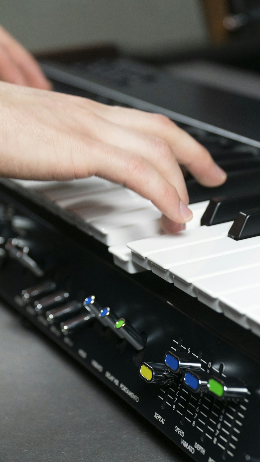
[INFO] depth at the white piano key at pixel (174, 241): 13.5 inches
